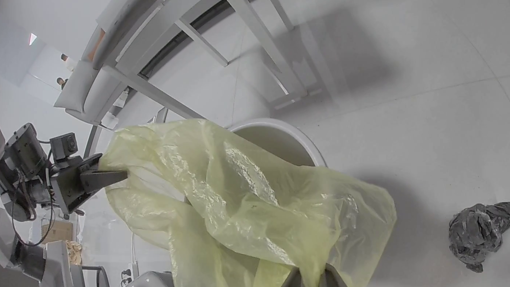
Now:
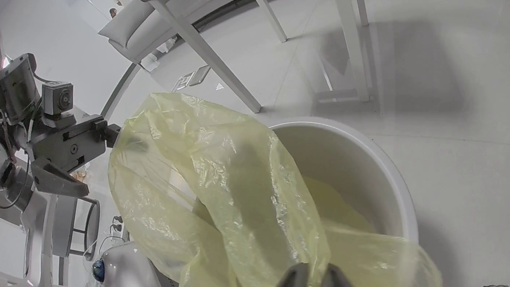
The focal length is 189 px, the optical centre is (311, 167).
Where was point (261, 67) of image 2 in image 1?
[212, 94]
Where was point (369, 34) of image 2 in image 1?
[300, 35]
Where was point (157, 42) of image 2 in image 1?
[112, 98]
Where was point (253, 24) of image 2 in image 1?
[193, 58]
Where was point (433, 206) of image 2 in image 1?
[384, 162]
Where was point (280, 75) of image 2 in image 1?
[230, 96]
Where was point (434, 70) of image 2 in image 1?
[357, 49]
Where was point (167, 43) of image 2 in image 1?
[122, 97]
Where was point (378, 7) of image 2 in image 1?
[303, 7]
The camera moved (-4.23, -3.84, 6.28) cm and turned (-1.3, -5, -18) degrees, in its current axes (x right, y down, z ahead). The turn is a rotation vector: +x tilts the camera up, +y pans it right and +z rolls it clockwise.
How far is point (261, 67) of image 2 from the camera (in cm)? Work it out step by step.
In image 1: (212, 94)
Lens distortion: too large to triangulate
Depth by eye ~ 67.3 cm
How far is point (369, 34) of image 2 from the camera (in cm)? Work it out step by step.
In image 1: (300, 35)
Lens distortion: too large to triangulate
Depth by eye ~ 54.2 cm
